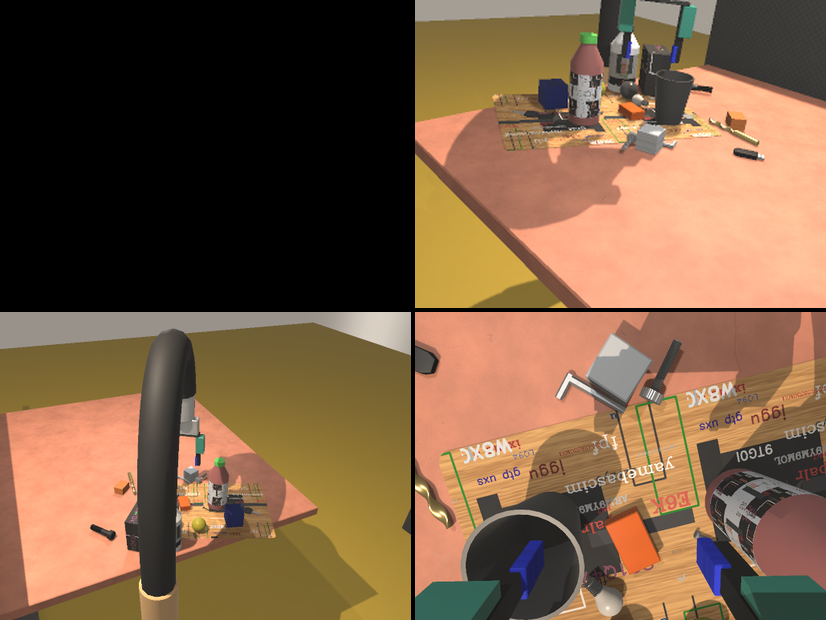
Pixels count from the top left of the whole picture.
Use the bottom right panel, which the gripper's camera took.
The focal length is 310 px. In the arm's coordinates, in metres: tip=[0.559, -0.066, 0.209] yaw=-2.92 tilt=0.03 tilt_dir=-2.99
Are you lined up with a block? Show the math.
Block: pixel (632, 541)
Spot straight below the gripper: (615, 491)
Error right in the picture ≈ 0.013 m
Error up in the picture ≈ -0.039 m
Picture right, in the arm's axes = (cos(yaw), sin(yaw)) = (cos(-2.92), sin(-2.92)) = (-0.976, -0.220)
Picture up, in the arm's axes = (-sin(yaw), cos(yaw)) = (0.220, -0.976)
Move = error right * picture right + error up * picture up = 0.013 * (-0.976, -0.220) + (-0.039) * (0.220, -0.976) = (-0.021, 0.035) m
New position = tip + move = (0.559, -0.066) + (-0.021, 0.035) = (0.538, -0.031) m
Distance to move = sqrt((-0.021)^2 + 0.035^2) = 0.041 m
Lined up (within 0.02 m)? 0.041 >= 0.02, so no
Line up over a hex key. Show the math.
Hex key: pixel (588, 390)
Spot straight below the gripper: (615, 491)
Error right in the picture ≈ -0.020 m
Error up in the picture ≈ 0.088 m
Picture right, in the arm's axes = (cos(yaw), sin(yaw)) = (cos(-2.92), sin(-2.92)) = (-0.976, -0.220)
Picture up, in the arm's axes = (-sin(yaw), cos(yaw)) = (0.220, -0.976)
Move = error right * picture right + error up * picture up = -0.020 * (-0.976, -0.220) + 0.088 * (0.220, -0.976) = (0.039, -0.081) m
New position = tip + move = (0.559, -0.066) + (0.039, -0.081) = (0.598, -0.147) m
Distance to move = sqrt(0.039^2 + (-0.081)^2) = 0.090 m
Already lined up (within 0.02 m)? 0.090 >= 0.02, so no
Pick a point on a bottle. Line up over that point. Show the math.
Bottle: pixel (771, 523)
Spot straight below the gripper: (615, 491)
Error right in the picture ≈ 0.084 m
Error up in the picture ≈ 0.005 m (measured in the arm's xy plane; from this camera angle, the point appears below the landing spot)
Picture right, in the arm's axes = (cos(yaw), sin(yaw)) = (cos(-2.92), sin(-2.92)) = (-0.976, -0.220)
Picture up, in the arm's axes = (-sin(yaw), cos(yaw)) = (0.220, -0.976)
Move = error right * picture right + error up * picture up = 0.084 * (-0.976, -0.220) + 0.005 * (0.220, -0.976) = (-0.081, -0.023) m
New position = tip + move = (0.559, -0.066) + (-0.081, -0.023) = (0.478, -0.089) m
Distance to move = sqrt((-0.081)^2 + (-0.023)^2) = 0.084 m
Already lined up (within 0.02 m)? 0.084 >= 0.02, so no
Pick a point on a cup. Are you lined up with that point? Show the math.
Cup: pixel (525, 528)
Spot straight below the gripper: (615, 491)
Error right in the picture ≈ -0.079 m
Error up in the picture ≈ -0.029 m
Picture right, in the arm's axes = (cos(yaw), sin(yaw)) = (cos(-2.92), sin(-2.92)) = (-0.976, -0.220)
Picture up, in the arm's axes = (-sin(yaw), cos(yaw)) = (0.220, -0.976)
Move = error right * picture right + error up * picture up = -0.079 * (-0.976, -0.220) + (-0.029) * (0.220, -0.976) = (0.071, 0.046) m
New position = tip + move = (0.559, -0.066) + (0.071, 0.046) = (0.630, -0.020) m
Distance to move = sqrt(0.071^2 + 0.046^2) = 0.085 m
Lined up (within 0.02 m)? 0.085 >= 0.02, so no
